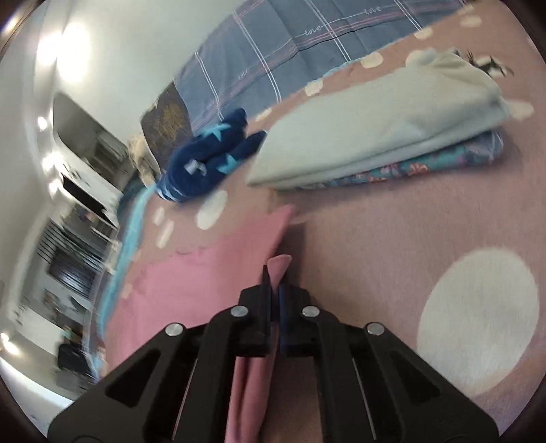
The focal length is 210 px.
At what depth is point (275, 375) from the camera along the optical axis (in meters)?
0.103

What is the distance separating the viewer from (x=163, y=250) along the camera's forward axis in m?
0.389

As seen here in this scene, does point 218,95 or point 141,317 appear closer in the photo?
point 141,317

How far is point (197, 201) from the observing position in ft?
1.266

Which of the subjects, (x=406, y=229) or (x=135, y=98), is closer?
(x=406, y=229)

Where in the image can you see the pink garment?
(211, 282)

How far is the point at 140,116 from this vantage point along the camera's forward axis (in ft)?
4.119

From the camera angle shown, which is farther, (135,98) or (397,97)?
(135,98)

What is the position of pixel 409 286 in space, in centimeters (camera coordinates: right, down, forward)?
(7.1, 3.7, 8.8)

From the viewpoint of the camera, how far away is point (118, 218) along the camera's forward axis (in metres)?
1.143

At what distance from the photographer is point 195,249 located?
28.0 cm

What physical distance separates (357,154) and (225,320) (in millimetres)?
125

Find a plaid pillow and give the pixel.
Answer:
[290,44]

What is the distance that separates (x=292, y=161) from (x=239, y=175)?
0.174 metres

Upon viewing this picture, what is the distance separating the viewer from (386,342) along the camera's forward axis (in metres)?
0.060

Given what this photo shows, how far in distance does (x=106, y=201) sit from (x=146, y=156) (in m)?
2.217

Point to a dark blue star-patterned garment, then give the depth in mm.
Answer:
(208, 163), 346 mm

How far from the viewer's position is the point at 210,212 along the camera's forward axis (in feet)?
1.037

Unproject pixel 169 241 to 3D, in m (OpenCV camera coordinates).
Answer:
(-0.209, 0.051, 0.386)

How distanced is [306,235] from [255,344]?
0.334ft
